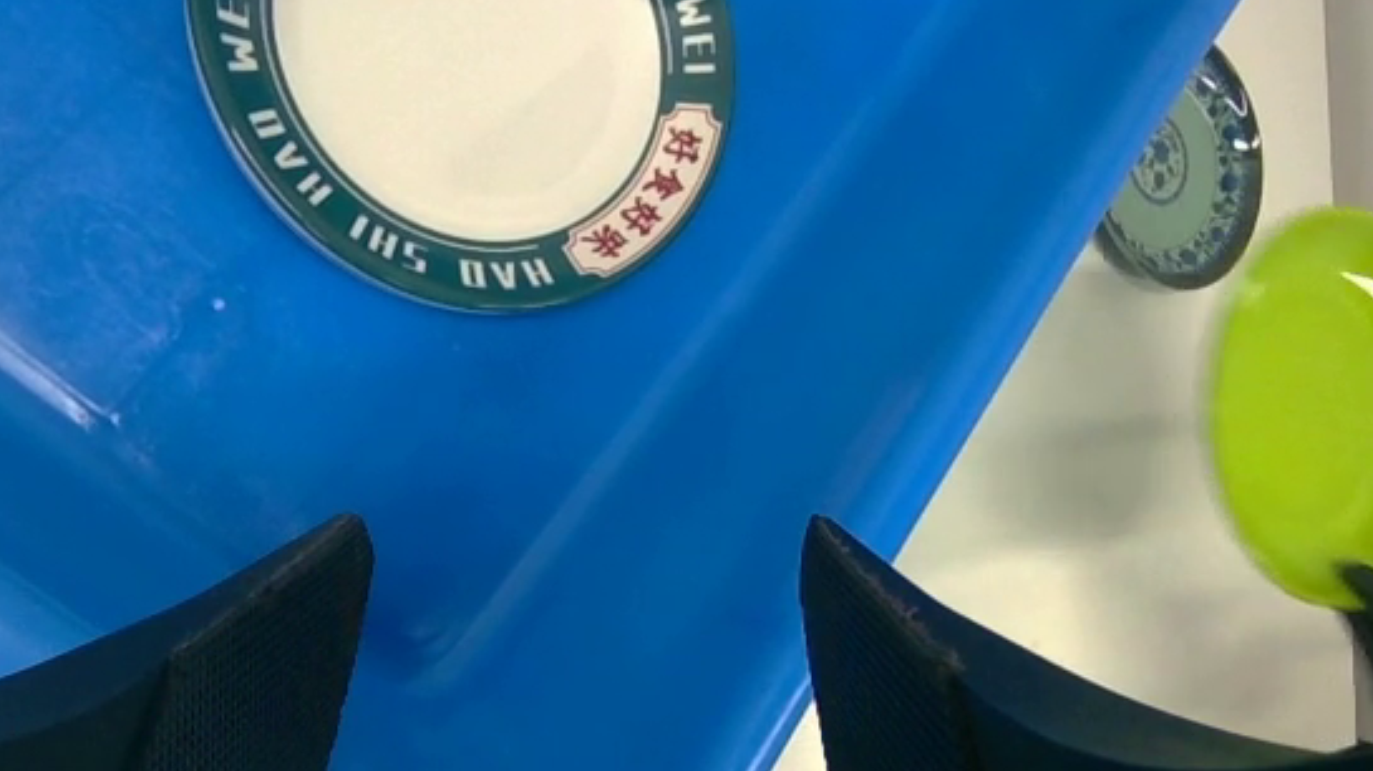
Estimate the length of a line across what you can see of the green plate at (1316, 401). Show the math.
Actual span ≈ 14.6 cm
Opposite edges: (1317, 210), (1317, 600)
Span in pixels = 600 - 210 = 390 px
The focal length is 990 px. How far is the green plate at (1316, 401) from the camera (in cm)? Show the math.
Depth = focal length × actual span / span in pixels = 990 × 14.6 / 390 = 37.1 cm
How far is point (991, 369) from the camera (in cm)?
30.3
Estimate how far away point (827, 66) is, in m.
0.444
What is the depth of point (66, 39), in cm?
31.4
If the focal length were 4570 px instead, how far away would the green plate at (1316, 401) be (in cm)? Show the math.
Depth = focal length × actual span / span in pixels = 4570 × 14.6 / 390 = 171.1 cm
